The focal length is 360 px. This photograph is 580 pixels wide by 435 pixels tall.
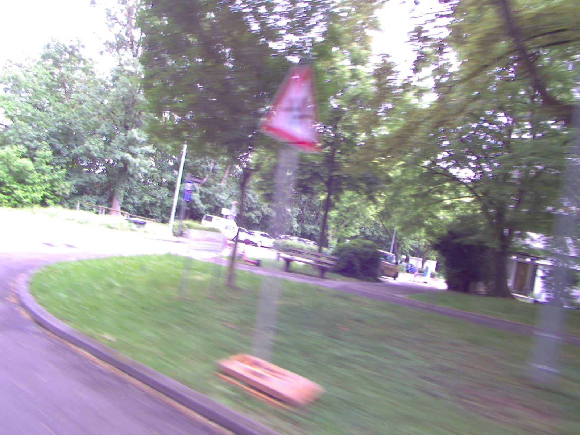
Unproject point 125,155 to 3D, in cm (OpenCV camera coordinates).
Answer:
(-1326, -477, 2859)

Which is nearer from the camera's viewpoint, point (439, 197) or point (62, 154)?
point (439, 197)

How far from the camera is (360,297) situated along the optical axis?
9481mm

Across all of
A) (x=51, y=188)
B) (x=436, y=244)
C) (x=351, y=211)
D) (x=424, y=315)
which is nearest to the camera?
(x=424, y=315)

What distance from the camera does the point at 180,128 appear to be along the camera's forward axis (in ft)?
26.4

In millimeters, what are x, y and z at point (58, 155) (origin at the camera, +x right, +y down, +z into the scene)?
(-17799, -4604, 27267)

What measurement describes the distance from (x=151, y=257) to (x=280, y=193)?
7855 millimetres

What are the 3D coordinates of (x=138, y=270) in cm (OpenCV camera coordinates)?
(-353, 119, 825)

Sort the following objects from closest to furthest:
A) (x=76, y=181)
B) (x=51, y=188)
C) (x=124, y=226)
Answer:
(x=124, y=226) < (x=51, y=188) < (x=76, y=181)

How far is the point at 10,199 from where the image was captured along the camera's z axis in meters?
23.7

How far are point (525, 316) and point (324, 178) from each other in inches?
415

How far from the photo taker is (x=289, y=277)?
11711 mm

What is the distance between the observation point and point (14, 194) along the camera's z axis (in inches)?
930

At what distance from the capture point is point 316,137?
349 centimetres

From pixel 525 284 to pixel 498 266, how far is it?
35.8 ft

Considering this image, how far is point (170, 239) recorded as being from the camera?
66.0 feet

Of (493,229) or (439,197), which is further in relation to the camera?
(439,197)

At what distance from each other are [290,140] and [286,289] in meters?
5.94

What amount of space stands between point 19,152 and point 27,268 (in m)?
22.4

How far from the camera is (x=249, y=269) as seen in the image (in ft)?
38.8

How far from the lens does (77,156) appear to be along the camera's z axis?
29819 mm

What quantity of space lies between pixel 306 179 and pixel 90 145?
2024cm

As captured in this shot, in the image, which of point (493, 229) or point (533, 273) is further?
point (533, 273)
